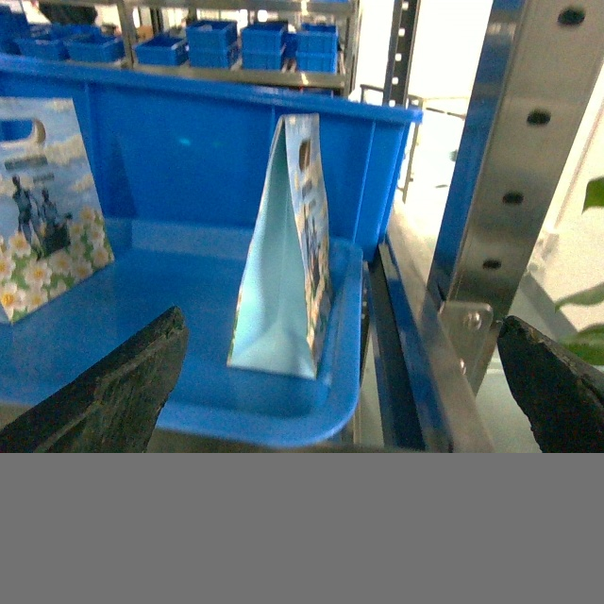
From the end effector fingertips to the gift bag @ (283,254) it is 149 millimetres.
